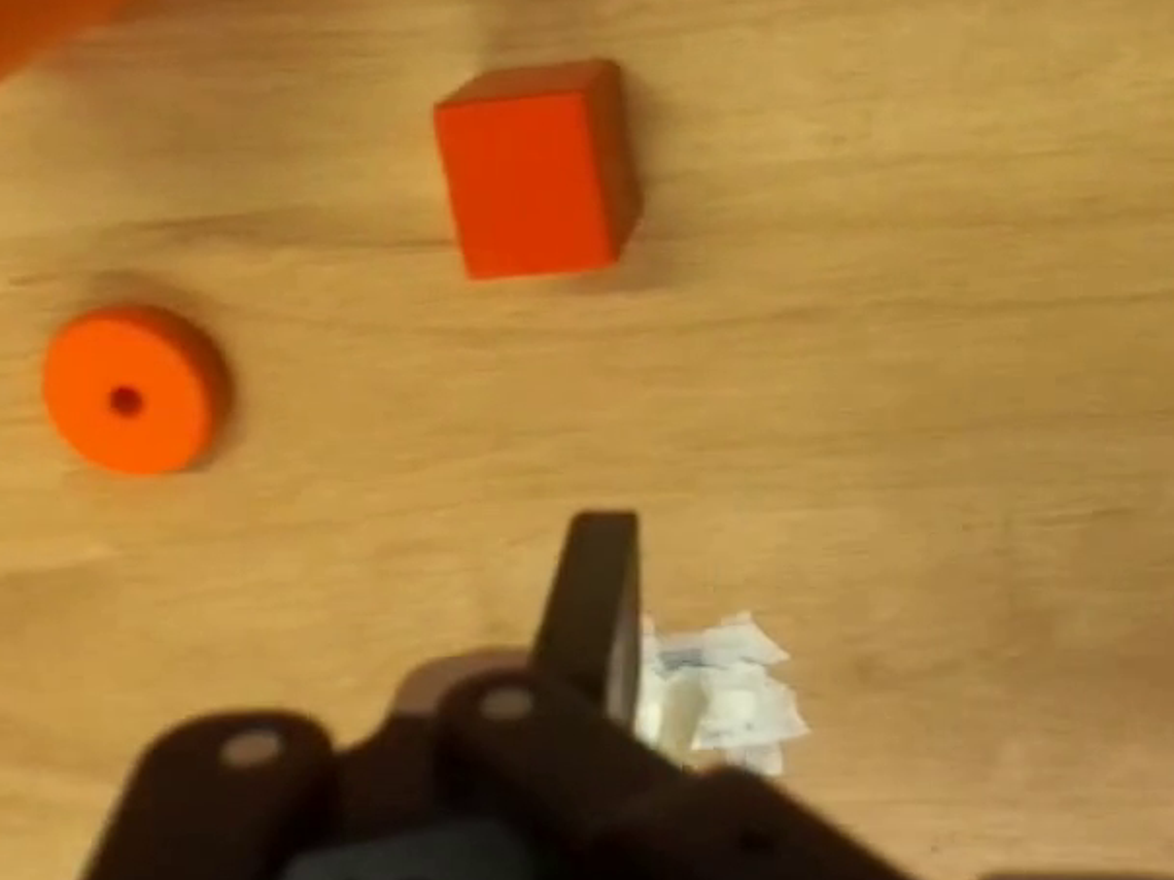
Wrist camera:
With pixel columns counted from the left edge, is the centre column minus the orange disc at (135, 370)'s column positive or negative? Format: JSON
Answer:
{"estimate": "positive"}
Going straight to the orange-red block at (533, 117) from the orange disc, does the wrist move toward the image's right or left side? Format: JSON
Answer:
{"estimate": "right"}
